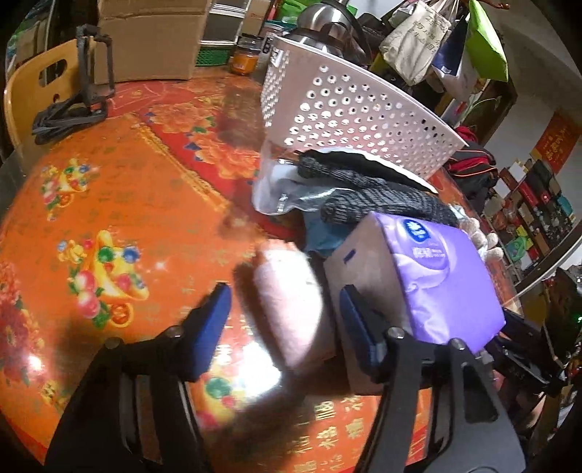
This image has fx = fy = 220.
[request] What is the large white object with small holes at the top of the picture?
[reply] It is a white plastic basket.
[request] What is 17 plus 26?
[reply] 43
[request] The glossy worktop near (x=254, y=368) — depth?
[reply] 0.112 m from the camera.
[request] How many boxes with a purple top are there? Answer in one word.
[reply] One
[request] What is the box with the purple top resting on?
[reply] The patterned orange tabletop
